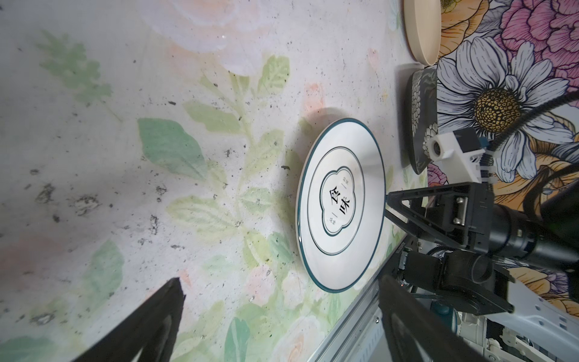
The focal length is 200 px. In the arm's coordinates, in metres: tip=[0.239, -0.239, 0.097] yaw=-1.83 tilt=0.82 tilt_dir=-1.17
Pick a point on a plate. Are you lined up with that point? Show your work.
Plate: pixel (340, 202)
Where the gripper would land if lowered straight down: (208, 243)
Gap right in the image ≈ 0.180 m
Gap up in the image ≈ 0.015 m
Image right, in the arm's axes = (cos(yaw), sin(yaw)) = (cos(-1.83), sin(-1.83)) = (-0.256, -0.967)
Image up, in the arm's axes = (-sin(yaw), cos(yaw)) = (0.967, -0.256)
Move = gap right * image right + gap up * image up = 0.180 * (-0.256, -0.967) + 0.015 * (0.967, -0.256) = (-0.032, -0.178) m
Goal = tip + move = (0.239, -0.239) + (-0.032, -0.178) = (0.207, -0.417) m
Distance to move = sqrt((-0.032)^2 + (-0.178)^2) = 0.181 m
Lined up (within 0.02 m)? 0.181 >= 0.02, so no
